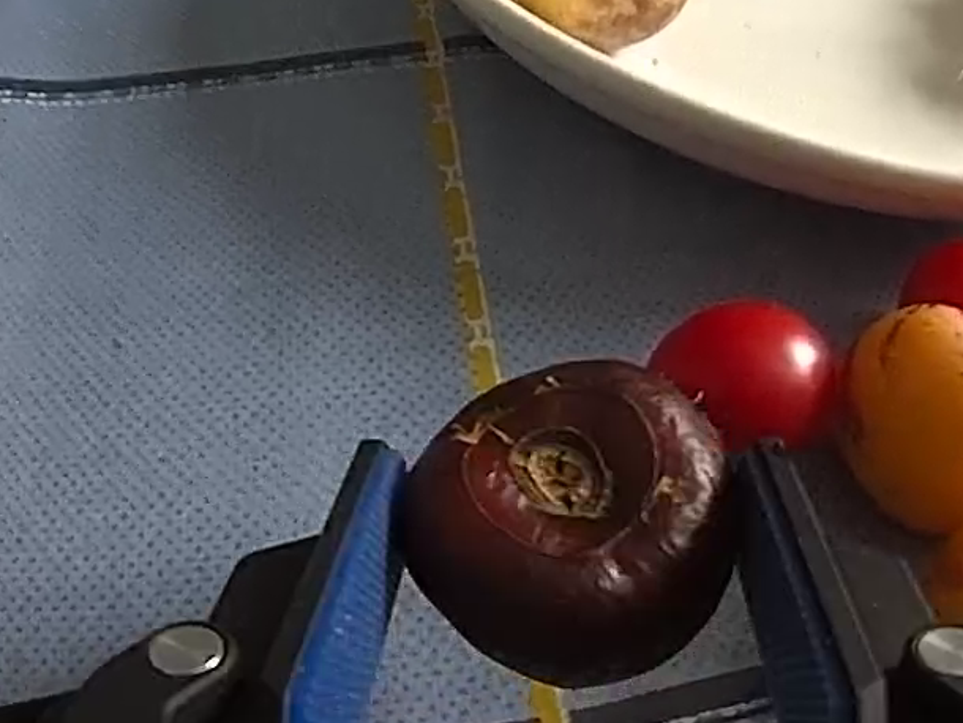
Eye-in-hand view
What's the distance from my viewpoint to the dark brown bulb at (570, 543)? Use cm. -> I'd estimate 10.6 cm.
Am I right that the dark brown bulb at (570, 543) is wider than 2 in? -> No.
